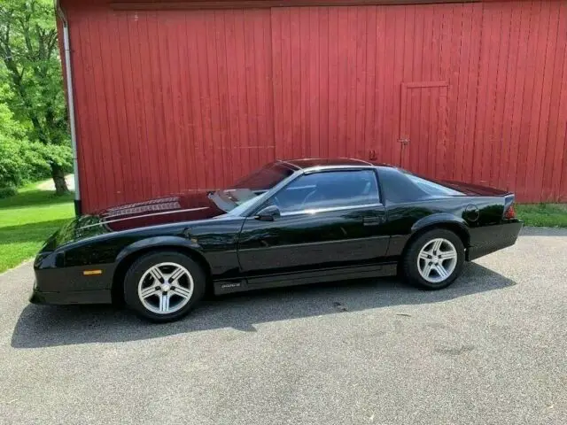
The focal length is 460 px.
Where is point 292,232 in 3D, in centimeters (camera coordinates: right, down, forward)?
(8, 18, 408)

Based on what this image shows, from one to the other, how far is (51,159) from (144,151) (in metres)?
18.4

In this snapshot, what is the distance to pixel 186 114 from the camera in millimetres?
7961

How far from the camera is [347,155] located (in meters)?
8.27

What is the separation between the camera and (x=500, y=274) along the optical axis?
16.2 feet

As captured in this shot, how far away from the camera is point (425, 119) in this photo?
8.20m

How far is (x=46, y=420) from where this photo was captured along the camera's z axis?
8.58ft

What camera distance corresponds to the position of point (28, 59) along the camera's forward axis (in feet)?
79.5

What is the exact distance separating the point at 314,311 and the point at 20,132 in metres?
22.4

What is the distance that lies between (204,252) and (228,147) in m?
4.49

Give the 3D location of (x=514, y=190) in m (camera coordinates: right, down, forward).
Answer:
(4.27, -0.40, 8.50)

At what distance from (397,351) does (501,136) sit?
6.34m

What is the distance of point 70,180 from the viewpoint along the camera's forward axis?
126ft

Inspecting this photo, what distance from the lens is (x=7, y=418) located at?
2635 mm

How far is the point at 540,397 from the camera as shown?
2746mm

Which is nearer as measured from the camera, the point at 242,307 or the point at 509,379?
the point at 509,379

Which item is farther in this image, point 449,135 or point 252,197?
point 449,135

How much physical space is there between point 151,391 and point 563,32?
28.6 feet

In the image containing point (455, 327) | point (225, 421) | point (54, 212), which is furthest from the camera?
point (54, 212)

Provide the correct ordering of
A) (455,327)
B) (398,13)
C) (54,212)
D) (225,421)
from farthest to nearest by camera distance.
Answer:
(54,212) > (398,13) > (455,327) > (225,421)

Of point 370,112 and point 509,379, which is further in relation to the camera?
point 370,112

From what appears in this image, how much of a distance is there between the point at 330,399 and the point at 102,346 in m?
1.80

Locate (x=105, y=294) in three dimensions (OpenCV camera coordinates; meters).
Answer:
(-1.44, 0.66, 3.73)
